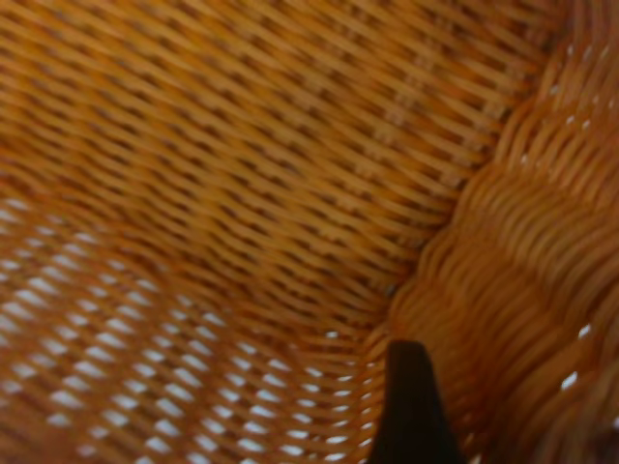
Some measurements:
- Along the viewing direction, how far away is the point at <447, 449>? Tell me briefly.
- I'd say 8.6cm.
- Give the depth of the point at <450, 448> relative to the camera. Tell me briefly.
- I'd estimate 8.7cm.
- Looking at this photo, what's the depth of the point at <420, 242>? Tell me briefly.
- 17.6cm or so.
